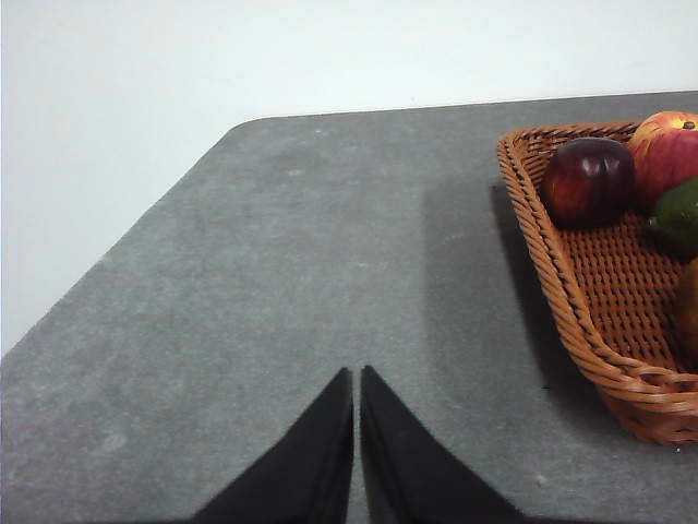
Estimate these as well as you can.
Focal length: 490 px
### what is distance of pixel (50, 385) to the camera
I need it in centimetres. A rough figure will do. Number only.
30

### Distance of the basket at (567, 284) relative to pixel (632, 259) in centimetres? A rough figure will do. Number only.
13

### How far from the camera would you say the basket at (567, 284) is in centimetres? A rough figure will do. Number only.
23

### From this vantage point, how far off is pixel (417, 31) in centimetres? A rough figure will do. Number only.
66

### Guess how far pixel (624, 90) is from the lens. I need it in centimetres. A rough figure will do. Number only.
68

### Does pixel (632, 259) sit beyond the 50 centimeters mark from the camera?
No.

